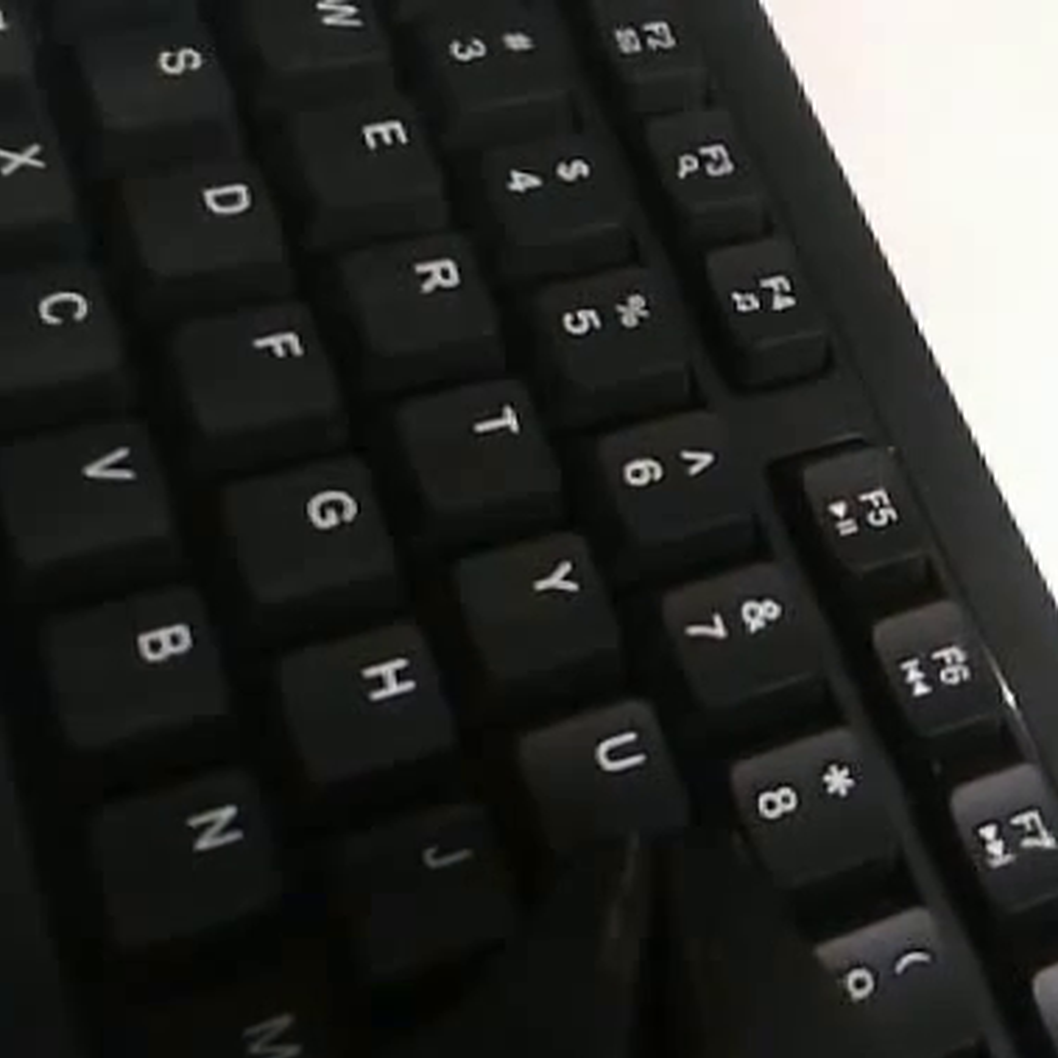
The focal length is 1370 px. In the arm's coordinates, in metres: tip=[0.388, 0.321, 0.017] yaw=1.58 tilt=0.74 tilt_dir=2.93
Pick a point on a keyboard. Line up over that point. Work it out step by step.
Keyboard: at (364, 459)
Going straight down, the gripper lands at: (635, 1008)
Gap right in the picture: about -0.030 m
Gap up in the picture: about 0.054 m
Picture right, in the arm's axes = (cos(yaw), sin(yaw)) = (cos(1.58), sin(1.58)) = (-0.009, 1.000)
Picture up, in the arm's axes = (-sin(yaw), cos(yaw)) = (-1.000, -0.009)
Move = gap right * picture right + gap up * picture up = -0.030 * (-0.009, 1.000) + 0.054 * (-1.000, -0.009) = (-0.054, -0.030) m
New position = tip + move = (0.388, 0.321) + (-0.054, -0.030) = (0.334, 0.291) m
Length of the move = sqrt((-0.054)^2 + (-0.030)^2) = 0.062 m
Lined up already (within 0.02 m)? 0.062 >= 0.02, so no
